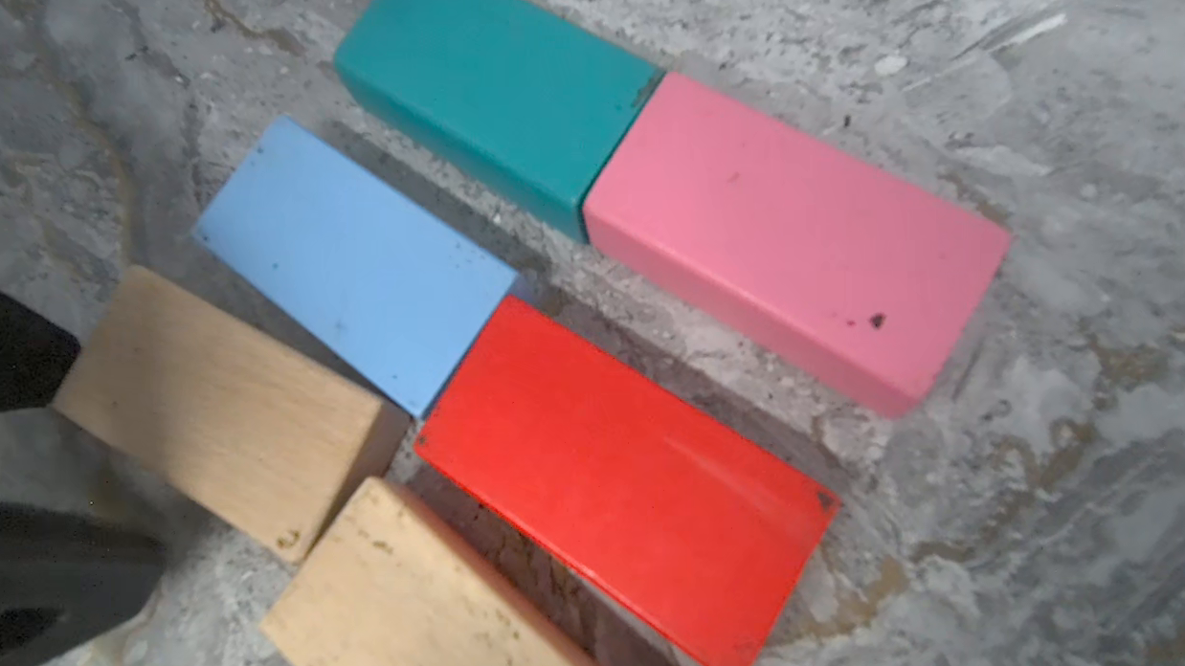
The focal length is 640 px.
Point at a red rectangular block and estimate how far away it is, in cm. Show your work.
Pixel: (681, 518)
Edge pixels: (453, 378), (789, 593)
Apparent size = √((789 − 453)² + (593 − 378)²) = 399 px
Actual size ≈ 5.8 cm
Distance from the camera = focal length × actual size / apparent size = 640 × 5.8 / 399 = 9.3 cm
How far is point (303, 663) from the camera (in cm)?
9.6
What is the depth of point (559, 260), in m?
0.120
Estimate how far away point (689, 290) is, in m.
0.109
